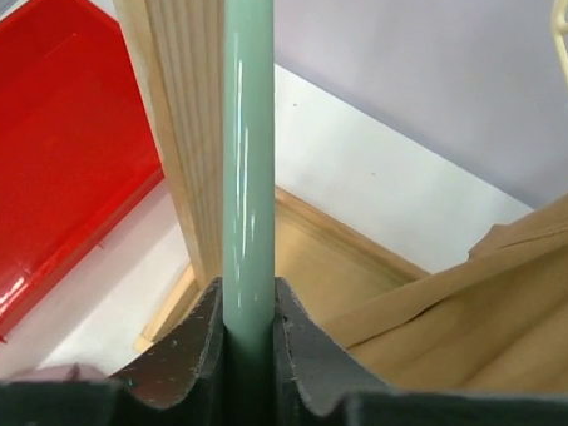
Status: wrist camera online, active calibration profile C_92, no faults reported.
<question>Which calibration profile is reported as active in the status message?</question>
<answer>The active calibration profile is C_92.</answer>
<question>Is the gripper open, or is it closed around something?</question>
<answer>Closed around an object</answer>
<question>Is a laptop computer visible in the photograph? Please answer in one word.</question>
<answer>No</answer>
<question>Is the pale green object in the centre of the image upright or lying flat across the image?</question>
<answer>The pale green object appears upright in the image.</answer>
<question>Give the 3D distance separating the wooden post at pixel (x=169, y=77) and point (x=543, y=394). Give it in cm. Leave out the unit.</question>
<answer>22.4</answer>
